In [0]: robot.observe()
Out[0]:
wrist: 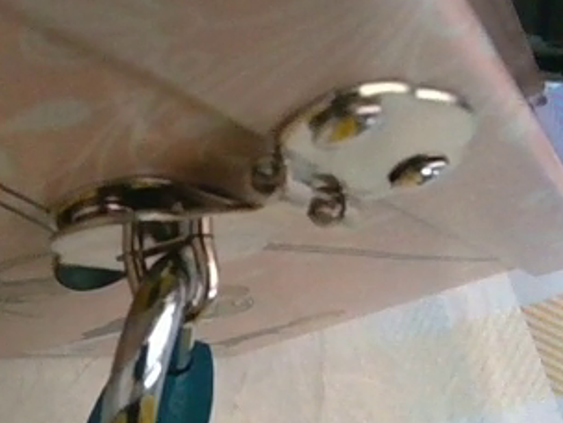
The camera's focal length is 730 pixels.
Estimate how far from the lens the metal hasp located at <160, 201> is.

About 6.6 centimeters

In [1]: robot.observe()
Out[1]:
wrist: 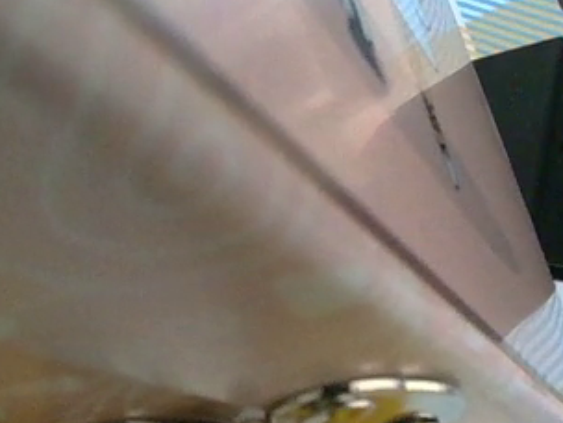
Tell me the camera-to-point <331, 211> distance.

About 4.9 centimeters

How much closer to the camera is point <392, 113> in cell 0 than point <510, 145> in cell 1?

14.1 centimeters

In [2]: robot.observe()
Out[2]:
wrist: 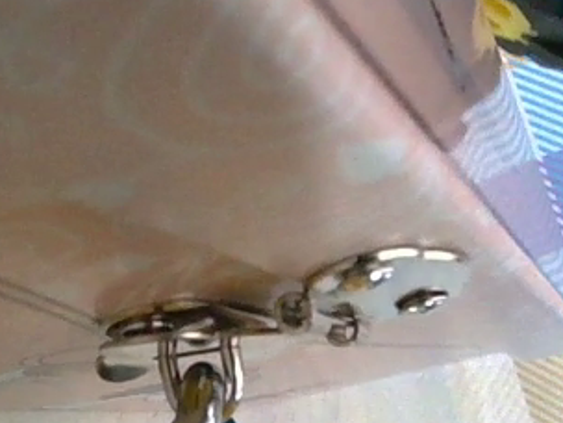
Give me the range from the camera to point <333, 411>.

About 25.0 centimeters

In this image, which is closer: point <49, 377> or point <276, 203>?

Point <276, 203>

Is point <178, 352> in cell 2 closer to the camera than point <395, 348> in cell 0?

Yes

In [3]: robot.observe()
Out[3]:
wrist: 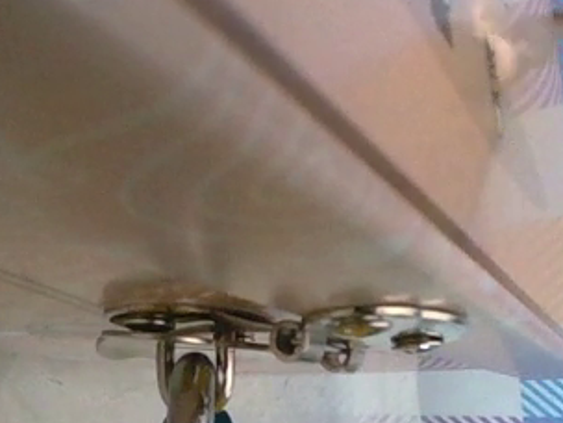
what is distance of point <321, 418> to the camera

About 35.2 centimeters

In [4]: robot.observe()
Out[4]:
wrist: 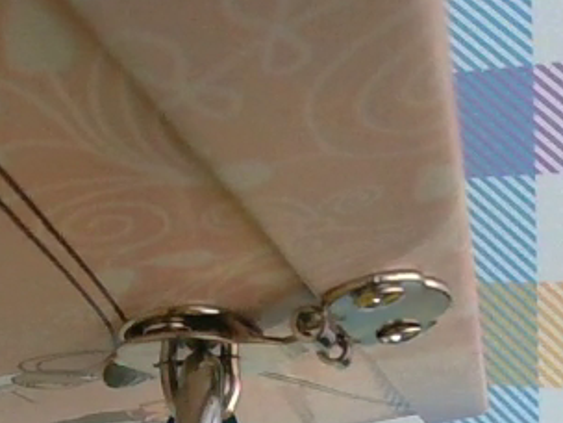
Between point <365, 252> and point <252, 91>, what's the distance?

About 3.0 centimeters

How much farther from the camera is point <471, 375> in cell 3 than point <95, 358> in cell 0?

52.5 centimeters

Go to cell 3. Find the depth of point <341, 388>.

About 38.9 centimeters

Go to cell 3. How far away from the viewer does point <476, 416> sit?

About 65.9 centimeters

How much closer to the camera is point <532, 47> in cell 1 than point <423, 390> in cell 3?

46.7 centimeters

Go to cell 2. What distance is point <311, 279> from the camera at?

About 8.4 centimeters

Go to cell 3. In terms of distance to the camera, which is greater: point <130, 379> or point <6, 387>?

Point <130, 379>

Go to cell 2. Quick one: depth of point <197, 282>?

About 7.7 centimeters

